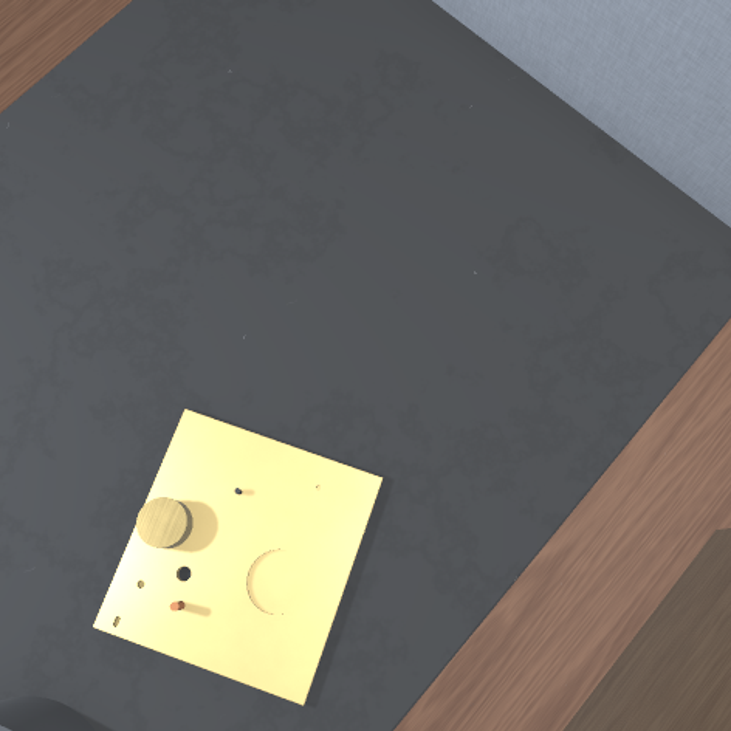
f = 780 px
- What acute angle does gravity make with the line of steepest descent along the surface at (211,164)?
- 90°
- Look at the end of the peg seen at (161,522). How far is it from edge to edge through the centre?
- 0.040m
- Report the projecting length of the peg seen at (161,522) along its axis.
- 0.022m
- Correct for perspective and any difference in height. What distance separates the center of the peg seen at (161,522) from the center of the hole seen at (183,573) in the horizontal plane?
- 0.043m
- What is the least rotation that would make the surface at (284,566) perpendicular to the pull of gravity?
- 0°
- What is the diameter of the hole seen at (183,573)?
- 0.012m
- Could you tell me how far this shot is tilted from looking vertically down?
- 15°
